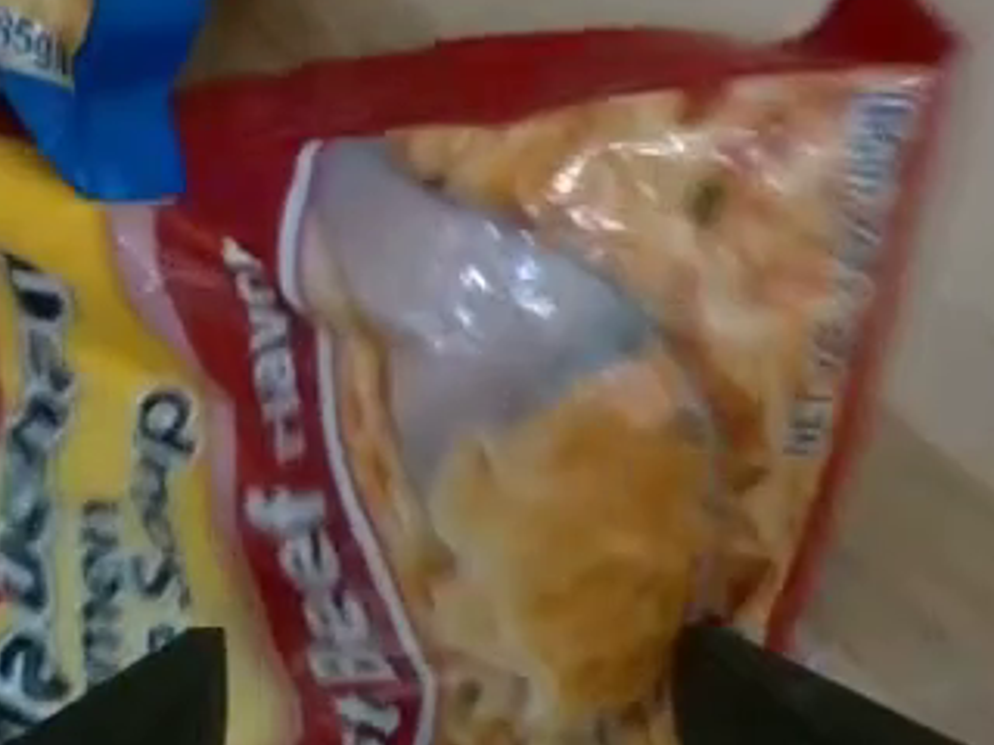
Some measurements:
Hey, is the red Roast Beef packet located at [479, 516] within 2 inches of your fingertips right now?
yes

